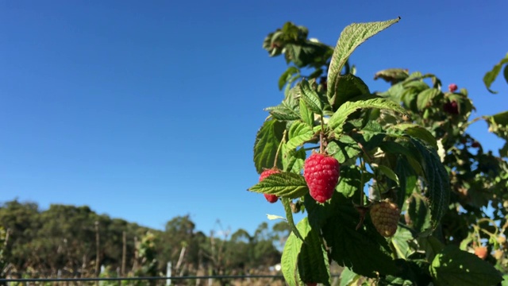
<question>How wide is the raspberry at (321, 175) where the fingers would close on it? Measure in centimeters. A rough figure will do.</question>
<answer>Maybe 2 cm.</answer>
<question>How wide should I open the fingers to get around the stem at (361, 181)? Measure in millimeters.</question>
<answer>2 mm</answer>
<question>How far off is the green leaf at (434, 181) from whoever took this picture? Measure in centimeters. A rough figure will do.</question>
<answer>That's 29 cm.</answer>
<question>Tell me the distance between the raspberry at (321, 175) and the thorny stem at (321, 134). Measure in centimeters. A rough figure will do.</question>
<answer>approx 3 cm</answer>
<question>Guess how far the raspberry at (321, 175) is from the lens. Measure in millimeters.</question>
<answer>Looks like 277 mm.</answer>
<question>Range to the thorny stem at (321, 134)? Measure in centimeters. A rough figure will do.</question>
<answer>30 cm or so.</answer>
